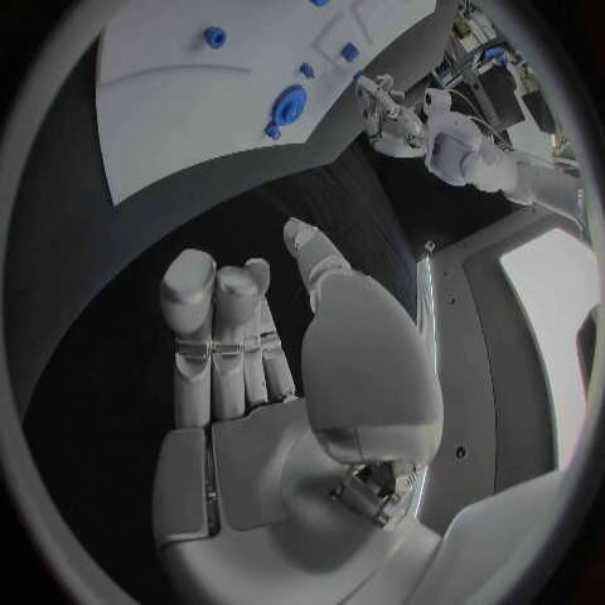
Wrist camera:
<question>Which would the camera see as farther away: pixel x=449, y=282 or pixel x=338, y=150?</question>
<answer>pixel x=449, y=282</answer>
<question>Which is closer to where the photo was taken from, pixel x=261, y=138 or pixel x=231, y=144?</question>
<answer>pixel x=231, y=144</answer>
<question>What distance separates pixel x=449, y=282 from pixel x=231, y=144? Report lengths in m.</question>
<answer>3.046m</answer>
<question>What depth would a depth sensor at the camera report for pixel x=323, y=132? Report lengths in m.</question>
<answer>0.372m</answer>
